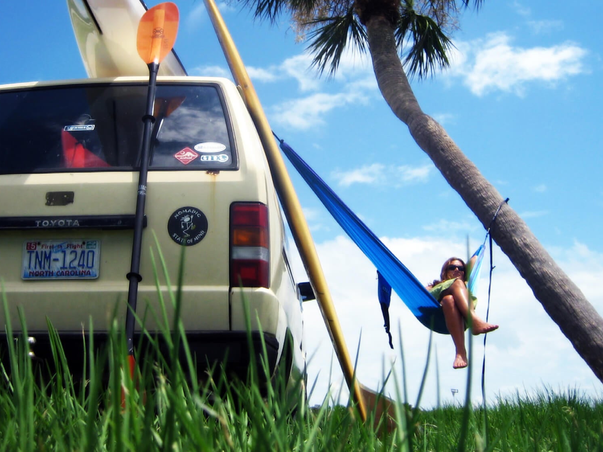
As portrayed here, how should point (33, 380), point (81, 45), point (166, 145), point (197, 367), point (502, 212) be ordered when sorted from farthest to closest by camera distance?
1. point (502, 212)
2. point (81, 45)
3. point (166, 145)
4. point (197, 367)
5. point (33, 380)

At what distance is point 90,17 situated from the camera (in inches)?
145

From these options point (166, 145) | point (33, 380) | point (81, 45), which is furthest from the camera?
point (81, 45)

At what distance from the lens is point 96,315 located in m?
2.48

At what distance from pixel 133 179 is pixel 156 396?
1.84m

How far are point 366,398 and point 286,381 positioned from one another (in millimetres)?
859

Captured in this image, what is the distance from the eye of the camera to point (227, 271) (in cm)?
252

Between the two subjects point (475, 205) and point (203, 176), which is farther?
point (475, 205)

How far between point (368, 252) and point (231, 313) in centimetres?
386

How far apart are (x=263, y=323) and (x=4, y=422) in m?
1.36

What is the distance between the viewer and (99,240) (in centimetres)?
259

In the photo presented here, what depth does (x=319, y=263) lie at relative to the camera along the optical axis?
11.4ft

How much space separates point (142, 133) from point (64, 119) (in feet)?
1.48

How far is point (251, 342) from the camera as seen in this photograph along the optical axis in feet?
2.99

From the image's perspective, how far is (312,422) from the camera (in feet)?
5.77

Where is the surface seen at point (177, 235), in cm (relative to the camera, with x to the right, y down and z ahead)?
(-55, 4, 257)

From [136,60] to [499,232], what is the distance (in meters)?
4.31

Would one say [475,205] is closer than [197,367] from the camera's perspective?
No

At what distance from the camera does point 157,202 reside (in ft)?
8.52

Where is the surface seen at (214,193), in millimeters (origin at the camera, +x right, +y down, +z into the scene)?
(-391, -147, 2618)

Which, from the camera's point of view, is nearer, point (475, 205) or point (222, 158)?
point (222, 158)

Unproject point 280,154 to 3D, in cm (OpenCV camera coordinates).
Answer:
(-13, -43, 358)

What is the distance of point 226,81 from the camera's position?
10.4ft
